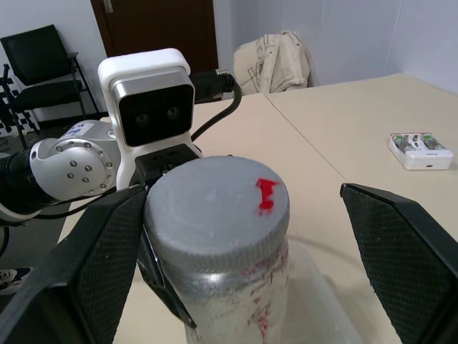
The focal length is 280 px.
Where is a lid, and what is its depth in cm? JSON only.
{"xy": [217, 208], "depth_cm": 9.1}
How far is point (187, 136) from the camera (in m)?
0.187
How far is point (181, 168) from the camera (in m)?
0.109
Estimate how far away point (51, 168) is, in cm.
22.8
